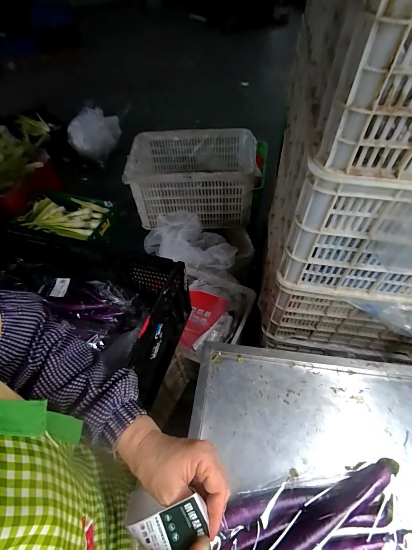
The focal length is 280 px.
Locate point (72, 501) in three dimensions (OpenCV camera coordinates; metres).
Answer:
(-0.099, 0.168, 0.189)

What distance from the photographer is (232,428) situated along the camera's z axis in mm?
458

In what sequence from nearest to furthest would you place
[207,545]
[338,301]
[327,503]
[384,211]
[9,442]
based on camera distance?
[9,442]
[207,545]
[327,503]
[384,211]
[338,301]

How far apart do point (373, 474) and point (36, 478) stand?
43.9 cm

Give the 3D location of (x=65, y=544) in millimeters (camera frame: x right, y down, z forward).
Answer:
(-93, 179, 166)

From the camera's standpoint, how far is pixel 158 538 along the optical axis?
0.24 metres

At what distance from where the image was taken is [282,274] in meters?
0.77

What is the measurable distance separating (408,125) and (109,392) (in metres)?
0.56

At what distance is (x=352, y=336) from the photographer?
92.8cm

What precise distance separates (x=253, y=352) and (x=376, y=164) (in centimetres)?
39.6

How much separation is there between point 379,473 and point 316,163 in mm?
514

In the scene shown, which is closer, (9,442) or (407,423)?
(9,442)

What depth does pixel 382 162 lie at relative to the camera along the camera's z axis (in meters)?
0.49

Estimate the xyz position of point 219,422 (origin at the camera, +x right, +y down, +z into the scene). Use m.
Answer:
(0.024, 0.264, 0.463)

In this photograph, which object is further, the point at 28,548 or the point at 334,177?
the point at 334,177

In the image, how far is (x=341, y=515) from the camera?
336 millimetres

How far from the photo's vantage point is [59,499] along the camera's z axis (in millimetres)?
173

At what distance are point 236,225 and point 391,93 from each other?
122.9 cm

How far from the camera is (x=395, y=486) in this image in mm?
380

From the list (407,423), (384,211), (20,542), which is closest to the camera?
(20,542)

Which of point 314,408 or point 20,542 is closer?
point 20,542

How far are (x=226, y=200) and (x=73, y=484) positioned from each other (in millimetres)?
1419

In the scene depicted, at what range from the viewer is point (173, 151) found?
5.712ft
